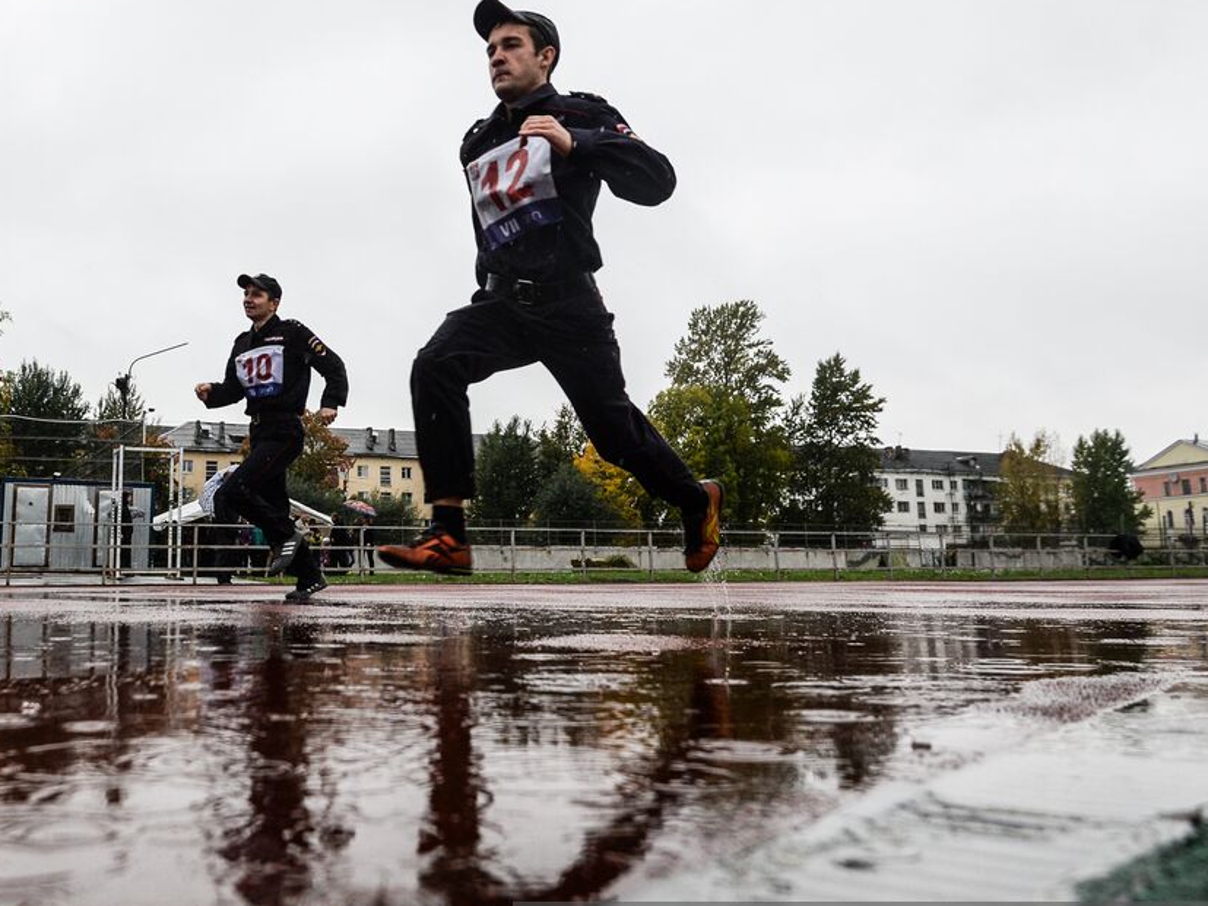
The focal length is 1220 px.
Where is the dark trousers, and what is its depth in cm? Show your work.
Position in the image: (570, 367)
Edges: (414, 360), (703, 490)
Span in pixels = √((703 - 414)² + (490 - 360)²) = 317 px
Actual span ≈ 96.9 cm
Depth = focal length · actual span / span in pixels = 1220 · 96.9 / 317 = 372.9 cm
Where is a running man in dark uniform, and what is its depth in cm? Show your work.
Position in the image: (542, 288)
Edges: (468, 570), (538, 13)
Span in pixels = √((538 - 468)² + (570 - 13)²) = 561 px
Actual span ≈ 169.9 cm
Depth = focal length · actual span / span in pixels = 1220 · 169.9 / 561 = 369.5 cm
